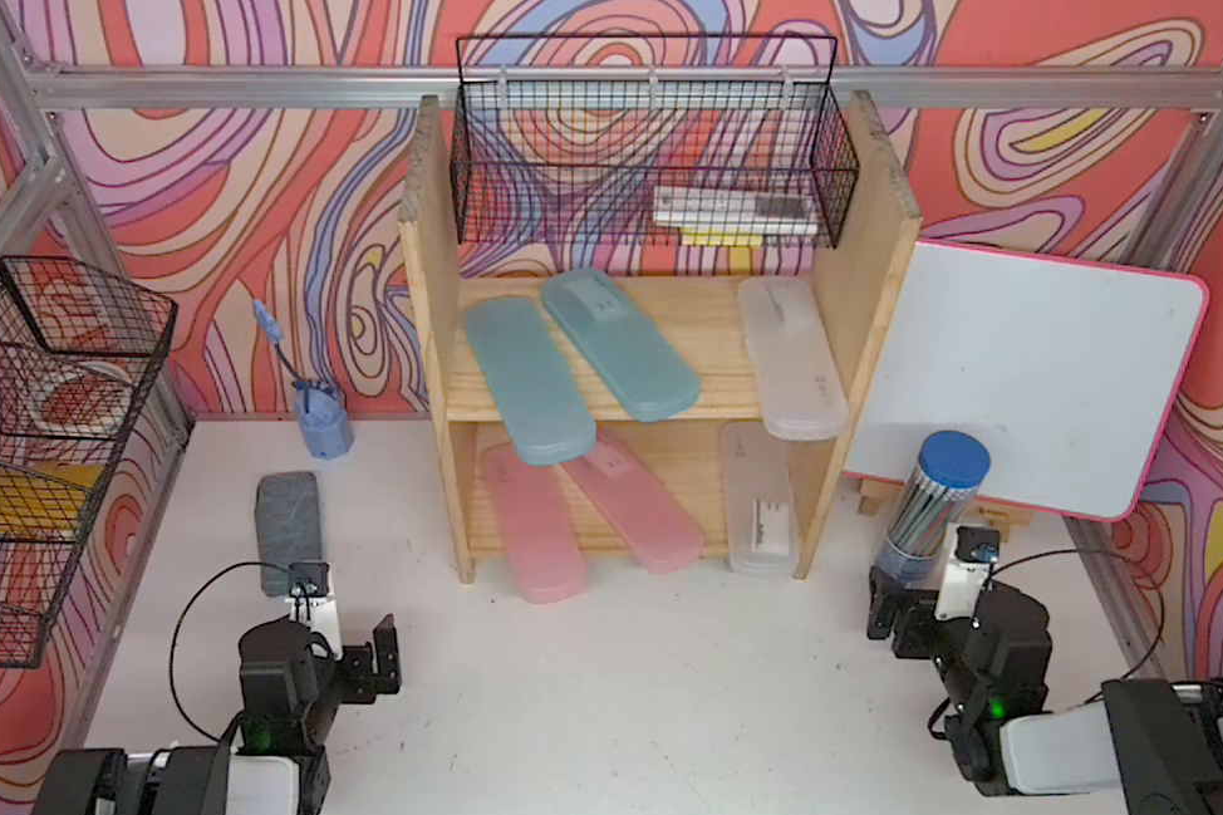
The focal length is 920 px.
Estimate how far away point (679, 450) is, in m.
1.099
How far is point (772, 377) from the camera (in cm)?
86.9
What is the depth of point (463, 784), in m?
0.922
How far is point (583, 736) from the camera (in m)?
0.951
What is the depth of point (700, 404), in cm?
85.4
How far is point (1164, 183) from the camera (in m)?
1.001
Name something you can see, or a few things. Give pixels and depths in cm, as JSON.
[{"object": "yellow item in side basket", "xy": [47, 499], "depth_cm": 72.6}, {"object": "blue pen cup", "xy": [328, 430], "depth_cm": 114.4}, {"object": "silver box in basket", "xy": [700, 206], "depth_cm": 82.4}, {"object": "black wire basket on shelf", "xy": [653, 138], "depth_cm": 98.2}, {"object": "white board pink frame", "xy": [1066, 371], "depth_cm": 103.9}]
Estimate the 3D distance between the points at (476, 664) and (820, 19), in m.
0.747
